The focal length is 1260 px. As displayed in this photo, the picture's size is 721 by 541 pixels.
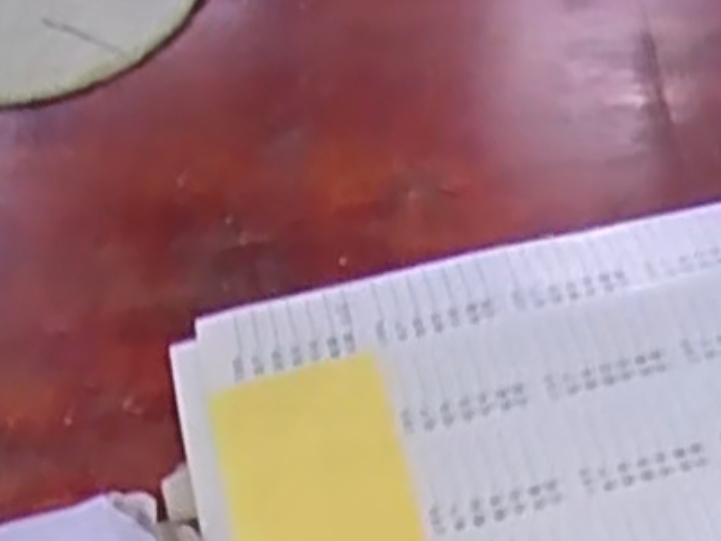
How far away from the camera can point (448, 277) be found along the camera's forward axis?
556mm

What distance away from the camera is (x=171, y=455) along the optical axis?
20.50 inches

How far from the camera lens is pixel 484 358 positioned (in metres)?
0.52

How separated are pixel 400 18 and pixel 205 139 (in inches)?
4.84

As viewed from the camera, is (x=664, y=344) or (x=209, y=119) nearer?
(x=664, y=344)

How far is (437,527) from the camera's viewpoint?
479 millimetres

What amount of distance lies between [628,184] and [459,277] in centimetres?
11.6

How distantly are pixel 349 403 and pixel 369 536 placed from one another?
0.200 ft

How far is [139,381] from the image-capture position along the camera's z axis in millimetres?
547

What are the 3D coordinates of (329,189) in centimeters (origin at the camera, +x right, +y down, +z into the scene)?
(-1.4, -3.9, 60.8)

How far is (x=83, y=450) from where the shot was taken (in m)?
0.53

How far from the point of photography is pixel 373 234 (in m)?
0.59

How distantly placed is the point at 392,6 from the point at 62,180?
193 mm

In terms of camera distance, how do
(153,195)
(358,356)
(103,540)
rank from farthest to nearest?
(153,195) → (358,356) → (103,540)

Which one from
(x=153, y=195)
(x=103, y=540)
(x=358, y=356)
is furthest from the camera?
(x=153, y=195)

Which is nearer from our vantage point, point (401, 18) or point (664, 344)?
point (664, 344)

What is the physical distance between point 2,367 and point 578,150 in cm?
28.8

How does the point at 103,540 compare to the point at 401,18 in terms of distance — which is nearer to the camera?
the point at 103,540

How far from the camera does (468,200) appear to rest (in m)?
0.59

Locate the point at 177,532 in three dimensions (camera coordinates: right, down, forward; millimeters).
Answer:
(-69, 99, 484)

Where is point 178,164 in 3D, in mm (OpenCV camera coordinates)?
(-86, -51, 618)

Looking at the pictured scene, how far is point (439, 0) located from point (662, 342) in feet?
0.82

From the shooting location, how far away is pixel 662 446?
491 mm
